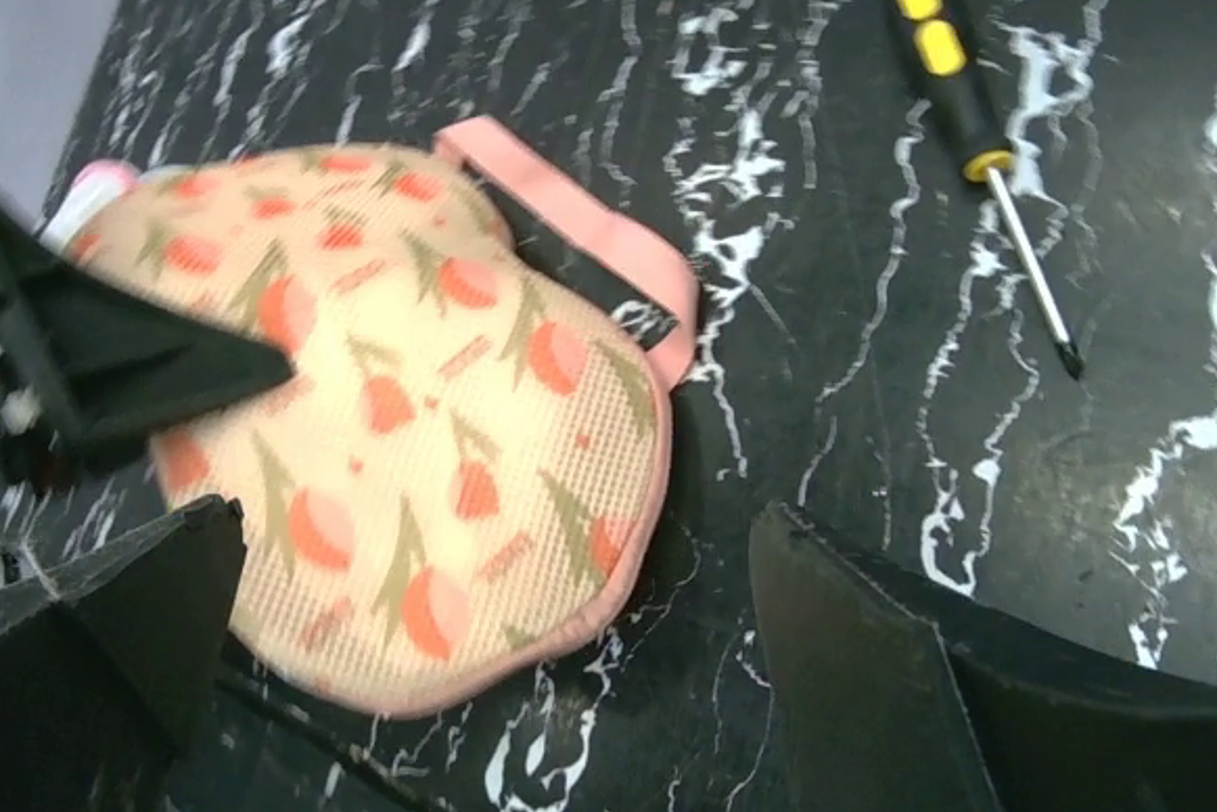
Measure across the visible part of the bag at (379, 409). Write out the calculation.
Physical size ≈ 20.4 cm
Edges: (166, 495), (694, 283)
Size in pixels = √((694 - 166)² + (495 - 283)²) = 569 px
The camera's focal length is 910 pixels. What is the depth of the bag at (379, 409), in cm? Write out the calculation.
Depth = focal length × physical size / size in pixels = 910 × 20.4 / 569 = 32.6 cm
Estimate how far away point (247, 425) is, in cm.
31.7
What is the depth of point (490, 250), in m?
0.375
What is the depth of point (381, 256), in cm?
35.2
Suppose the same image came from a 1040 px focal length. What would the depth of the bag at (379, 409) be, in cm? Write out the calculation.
Depth = focal length × physical size / size in pixels = 1040 × 20.4 / 569 = 37.3 cm
